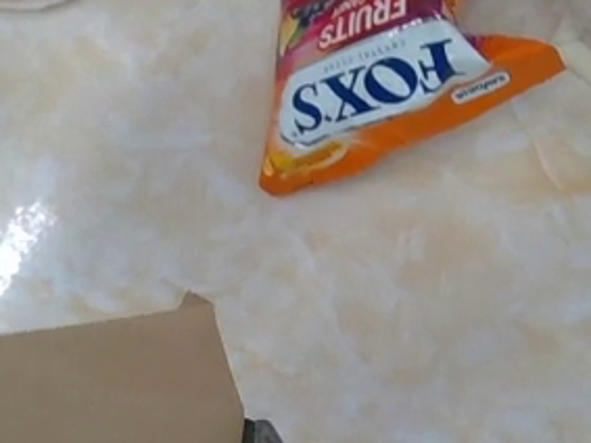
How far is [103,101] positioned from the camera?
40.9 centimetres

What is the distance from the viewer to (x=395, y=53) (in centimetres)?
32.8

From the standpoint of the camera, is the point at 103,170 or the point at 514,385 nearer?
the point at 514,385

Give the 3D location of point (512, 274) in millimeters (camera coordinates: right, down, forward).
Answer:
(99, 25, 379)

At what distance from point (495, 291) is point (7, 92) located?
0.844ft

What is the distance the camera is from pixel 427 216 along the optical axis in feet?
1.271

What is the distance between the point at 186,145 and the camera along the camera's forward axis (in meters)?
0.402

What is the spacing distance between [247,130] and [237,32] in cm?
5.0

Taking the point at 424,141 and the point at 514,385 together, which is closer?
the point at 514,385

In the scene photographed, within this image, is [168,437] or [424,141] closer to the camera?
[168,437]

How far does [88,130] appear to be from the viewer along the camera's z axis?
407mm

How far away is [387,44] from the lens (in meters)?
0.328

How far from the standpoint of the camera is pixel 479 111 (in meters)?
0.353

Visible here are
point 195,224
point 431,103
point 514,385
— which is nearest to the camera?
point 431,103

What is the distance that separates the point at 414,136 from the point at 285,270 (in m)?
0.085

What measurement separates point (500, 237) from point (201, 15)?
0.180 meters

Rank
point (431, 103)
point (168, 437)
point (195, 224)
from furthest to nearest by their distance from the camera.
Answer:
point (195, 224) → point (431, 103) → point (168, 437)

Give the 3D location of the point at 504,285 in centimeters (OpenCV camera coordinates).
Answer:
(9.5, 3.0, 37.8)

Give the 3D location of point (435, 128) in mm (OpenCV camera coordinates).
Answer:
(59, -38, 356)

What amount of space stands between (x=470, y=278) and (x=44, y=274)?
0.203m

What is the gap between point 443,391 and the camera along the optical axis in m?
0.370

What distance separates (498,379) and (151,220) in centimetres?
17.8

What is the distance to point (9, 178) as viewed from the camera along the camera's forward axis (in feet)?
1.326
